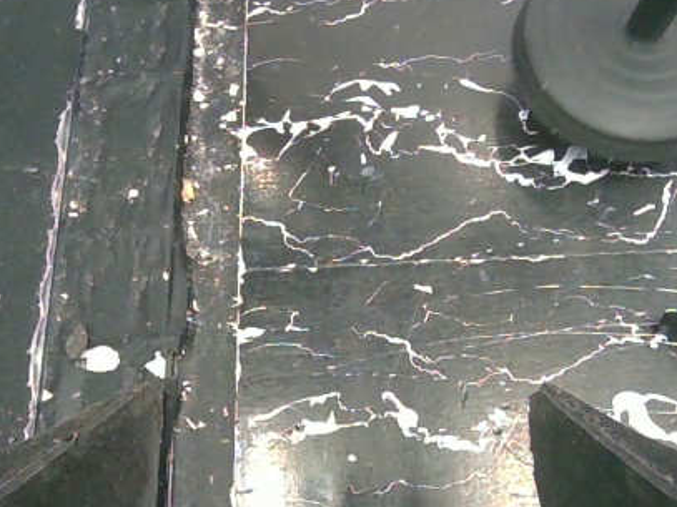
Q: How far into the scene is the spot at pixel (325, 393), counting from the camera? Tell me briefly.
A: Around 12 inches.
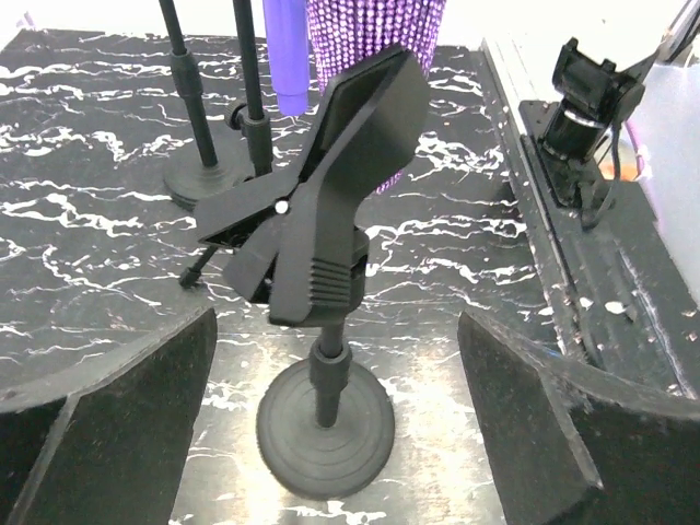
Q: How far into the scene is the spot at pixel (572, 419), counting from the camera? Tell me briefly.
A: Around 3 inches.
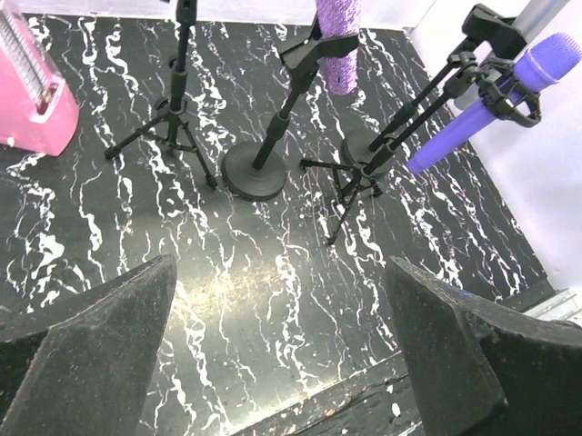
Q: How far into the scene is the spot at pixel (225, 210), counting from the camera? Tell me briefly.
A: Around 22 inches.
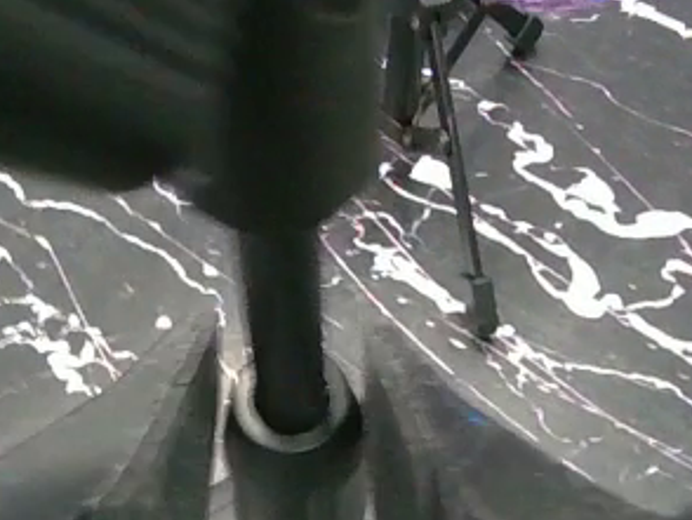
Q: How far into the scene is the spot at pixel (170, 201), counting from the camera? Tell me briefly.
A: Around 14 inches.
